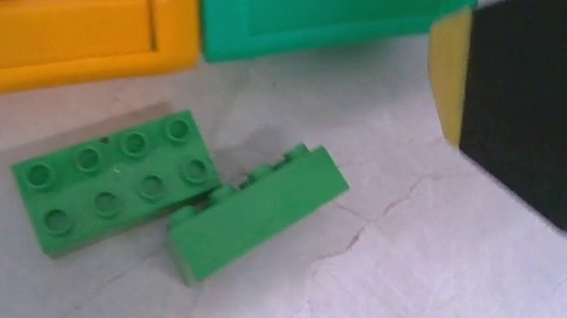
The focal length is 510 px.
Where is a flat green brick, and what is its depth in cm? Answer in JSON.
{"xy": [115, 197], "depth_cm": 17.0}
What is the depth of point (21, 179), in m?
0.164
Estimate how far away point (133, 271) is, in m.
0.187
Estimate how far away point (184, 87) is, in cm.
20.9
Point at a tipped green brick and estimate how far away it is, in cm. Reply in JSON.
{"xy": [258, 210], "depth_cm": 17.3}
